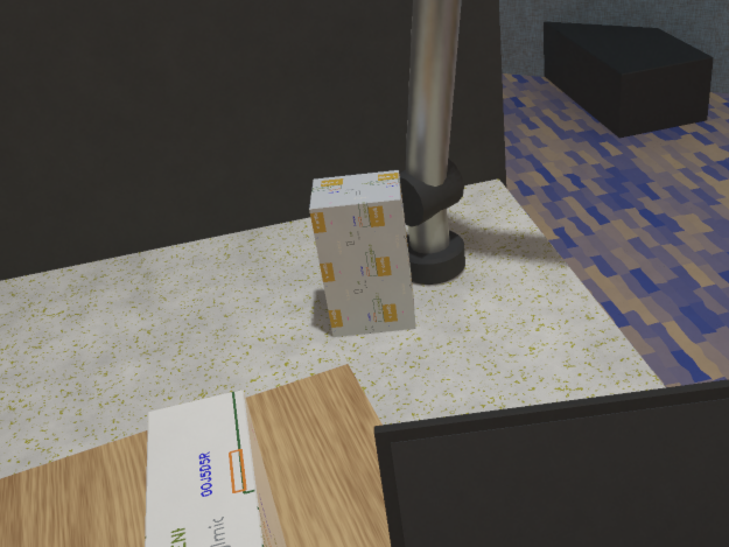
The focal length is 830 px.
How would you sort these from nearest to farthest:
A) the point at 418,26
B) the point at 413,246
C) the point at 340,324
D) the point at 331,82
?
the point at 418,26, the point at 340,324, the point at 413,246, the point at 331,82

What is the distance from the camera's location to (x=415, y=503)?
1.696ft

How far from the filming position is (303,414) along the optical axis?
818 millimetres

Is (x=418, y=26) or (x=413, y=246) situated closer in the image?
(x=418, y=26)

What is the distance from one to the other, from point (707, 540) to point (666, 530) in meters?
0.030

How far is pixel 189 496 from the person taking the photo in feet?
1.474

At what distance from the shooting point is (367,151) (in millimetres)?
1129

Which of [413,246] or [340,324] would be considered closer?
[340,324]

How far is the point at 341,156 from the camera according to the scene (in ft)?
3.693

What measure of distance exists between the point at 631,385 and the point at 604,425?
0.311m

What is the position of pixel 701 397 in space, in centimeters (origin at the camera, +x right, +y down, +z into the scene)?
(20.6, 7.6, 49.4)

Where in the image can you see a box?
[363, 252]

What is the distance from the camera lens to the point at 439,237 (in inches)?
38.02

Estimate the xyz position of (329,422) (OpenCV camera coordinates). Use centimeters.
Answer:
(-3.4, 14.4, 80.3)

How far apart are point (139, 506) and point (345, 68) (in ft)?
1.952

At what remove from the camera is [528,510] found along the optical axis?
0.520m

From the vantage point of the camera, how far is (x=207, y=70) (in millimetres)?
1033

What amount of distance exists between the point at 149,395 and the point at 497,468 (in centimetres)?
47.7
